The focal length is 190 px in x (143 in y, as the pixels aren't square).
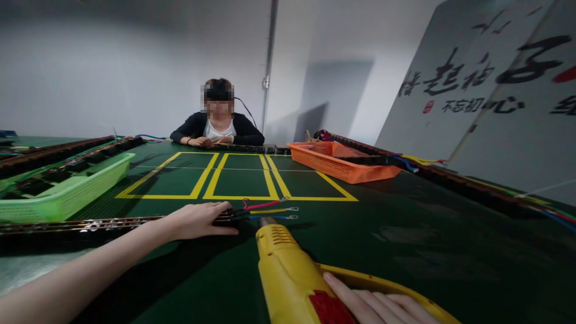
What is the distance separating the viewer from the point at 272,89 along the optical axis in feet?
8.445

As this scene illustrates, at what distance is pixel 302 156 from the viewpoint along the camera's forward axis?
82.2cm

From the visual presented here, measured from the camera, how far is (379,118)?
3.878 m

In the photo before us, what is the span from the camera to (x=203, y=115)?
4.049 ft

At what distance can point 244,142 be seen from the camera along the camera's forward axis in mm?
1275

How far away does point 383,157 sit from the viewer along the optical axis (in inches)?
21.97

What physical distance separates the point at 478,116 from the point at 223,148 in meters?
1.222

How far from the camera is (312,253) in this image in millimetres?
309

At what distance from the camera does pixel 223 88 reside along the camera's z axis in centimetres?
119.2

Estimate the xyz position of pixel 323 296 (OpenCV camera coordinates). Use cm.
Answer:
(3.0, 15.7, 16.8)

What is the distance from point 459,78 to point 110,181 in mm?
1790

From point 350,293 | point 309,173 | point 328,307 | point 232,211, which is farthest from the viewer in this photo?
point 309,173

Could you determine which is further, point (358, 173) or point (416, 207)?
point (358, 173)

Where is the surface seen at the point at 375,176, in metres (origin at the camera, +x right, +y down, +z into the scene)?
(0.277, 0.065, 0.697)

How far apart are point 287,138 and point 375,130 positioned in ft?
6.797

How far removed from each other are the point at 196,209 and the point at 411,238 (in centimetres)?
40.2

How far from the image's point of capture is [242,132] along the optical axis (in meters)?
1.289

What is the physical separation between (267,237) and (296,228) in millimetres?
117

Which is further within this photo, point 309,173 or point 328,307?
point 309,173

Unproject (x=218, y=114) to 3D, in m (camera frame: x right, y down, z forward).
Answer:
(-0.460, -0.410, 1.233)

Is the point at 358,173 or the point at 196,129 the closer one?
the point at 358,173

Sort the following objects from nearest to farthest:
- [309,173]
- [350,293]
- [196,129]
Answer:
[350,293]
[309,173]
[196,129]

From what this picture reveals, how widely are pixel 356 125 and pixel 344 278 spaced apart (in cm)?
370.1
